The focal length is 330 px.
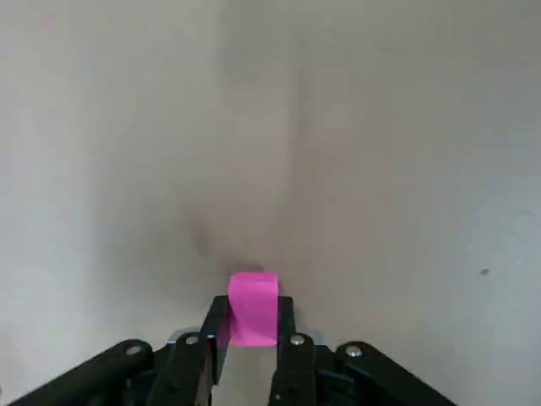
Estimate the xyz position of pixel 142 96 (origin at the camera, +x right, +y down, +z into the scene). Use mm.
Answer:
(-64, -55, 161)

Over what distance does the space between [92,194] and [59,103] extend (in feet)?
0.153

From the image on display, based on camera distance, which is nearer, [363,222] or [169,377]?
[169,377]

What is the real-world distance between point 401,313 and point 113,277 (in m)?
0.157

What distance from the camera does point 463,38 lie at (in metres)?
0.159

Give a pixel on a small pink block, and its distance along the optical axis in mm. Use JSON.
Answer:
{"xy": [254, 308], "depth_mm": 150}

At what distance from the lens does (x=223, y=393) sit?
184 millimetres

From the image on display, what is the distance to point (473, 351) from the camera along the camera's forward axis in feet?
0.602

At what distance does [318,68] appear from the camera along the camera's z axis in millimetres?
160

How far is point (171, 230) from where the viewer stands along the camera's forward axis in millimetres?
171

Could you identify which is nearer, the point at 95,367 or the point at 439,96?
the point at 95,367

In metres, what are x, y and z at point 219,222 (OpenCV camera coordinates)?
(-0.027, 0.008, 0.170)

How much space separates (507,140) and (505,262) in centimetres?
6.5

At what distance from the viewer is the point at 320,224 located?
0.563ft

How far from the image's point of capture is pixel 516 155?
168 millimetres

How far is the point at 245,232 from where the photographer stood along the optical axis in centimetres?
17.1

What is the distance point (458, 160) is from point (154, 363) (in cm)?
16.6

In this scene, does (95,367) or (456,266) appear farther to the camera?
(456,266)
